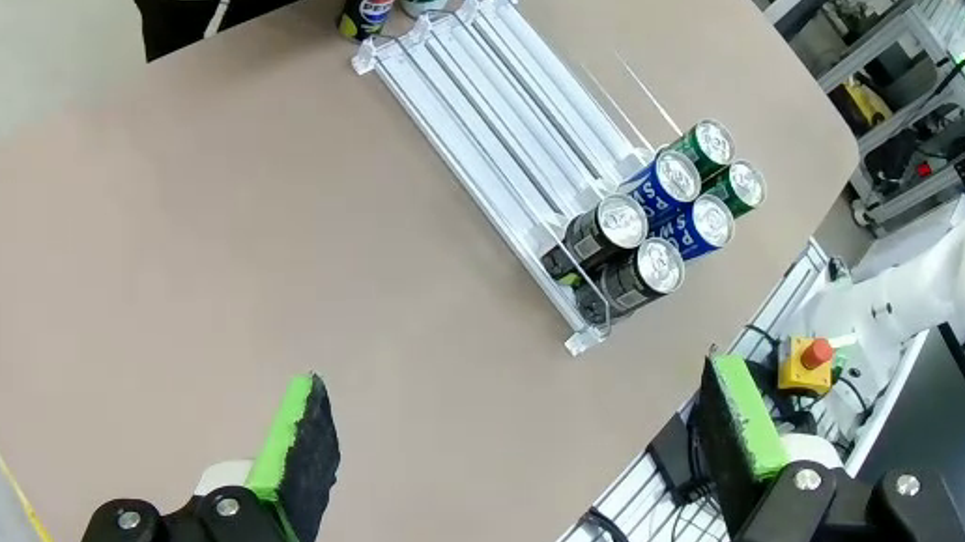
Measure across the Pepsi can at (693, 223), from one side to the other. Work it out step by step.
Real size ≈ 4.5 cm
Edge pixels: (683, 210), (712, 249)
Size in pixels = √((712 - 683)² + (249 - 210)²) = 49 px
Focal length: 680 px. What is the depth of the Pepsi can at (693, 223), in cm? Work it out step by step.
Distance from the camera = focal length · real size / size in pixels = 680 · 4.5 / 49 = 62.4 cm
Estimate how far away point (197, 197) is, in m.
0.58
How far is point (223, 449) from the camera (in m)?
0.50
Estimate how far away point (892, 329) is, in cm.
84.6
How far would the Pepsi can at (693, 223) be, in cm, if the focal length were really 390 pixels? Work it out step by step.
Distance from the camera = focal length · real size / size in pixels = 390 · 4.5 / 49 = 35.8 cm
